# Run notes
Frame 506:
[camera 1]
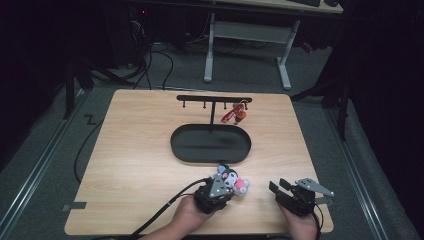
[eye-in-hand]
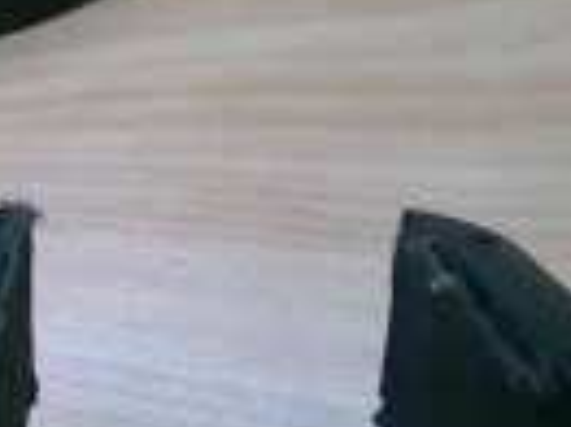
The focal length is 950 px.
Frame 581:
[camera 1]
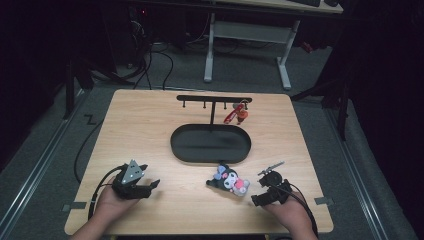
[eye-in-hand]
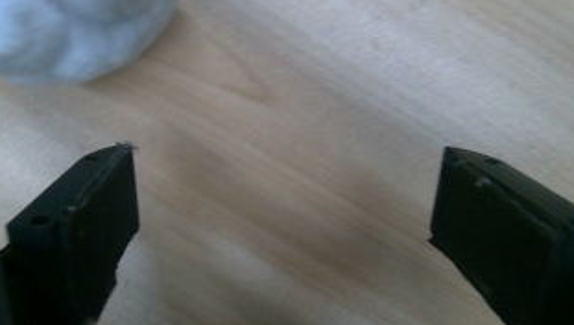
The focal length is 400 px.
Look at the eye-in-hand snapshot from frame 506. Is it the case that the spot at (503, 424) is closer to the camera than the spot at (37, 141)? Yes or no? yes
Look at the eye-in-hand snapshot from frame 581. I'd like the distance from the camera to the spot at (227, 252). 11.6 cm
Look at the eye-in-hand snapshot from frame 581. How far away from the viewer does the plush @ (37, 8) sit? 6.9 cm
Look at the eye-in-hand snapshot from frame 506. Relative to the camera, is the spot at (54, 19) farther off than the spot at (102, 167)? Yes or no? yes
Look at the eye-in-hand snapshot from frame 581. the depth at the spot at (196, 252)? 11.5 cm
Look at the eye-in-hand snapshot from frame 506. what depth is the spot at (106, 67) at 21.4 cm
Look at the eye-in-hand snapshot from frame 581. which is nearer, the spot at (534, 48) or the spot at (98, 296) the spot at (98, 296)
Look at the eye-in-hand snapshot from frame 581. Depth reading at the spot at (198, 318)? 11.6 cm
